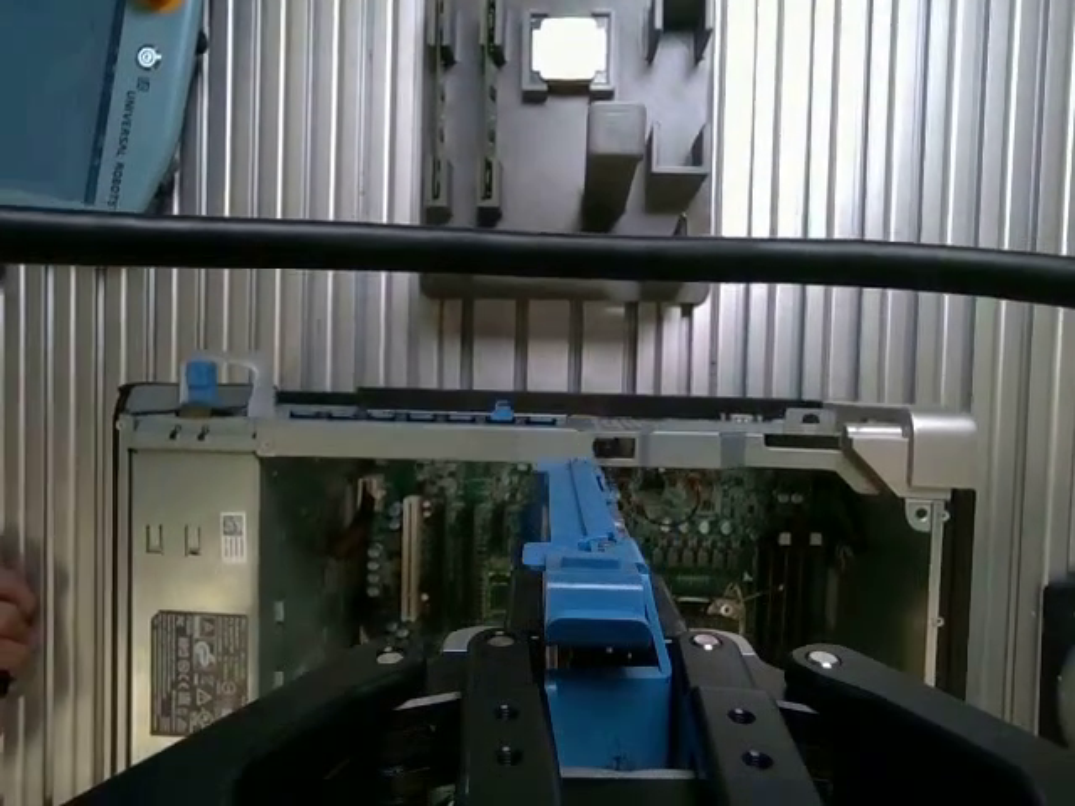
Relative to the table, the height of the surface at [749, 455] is 15.6 centimetres.
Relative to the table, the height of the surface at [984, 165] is 0.0 centimetres.
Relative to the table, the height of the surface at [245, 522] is 16.6 centimetres.
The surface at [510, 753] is 40.7 centimetres above the table.
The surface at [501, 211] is 1.7 centimetres above the table.
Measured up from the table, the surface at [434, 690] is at 38.2 centimetres.
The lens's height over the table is 48.3 centimetres.
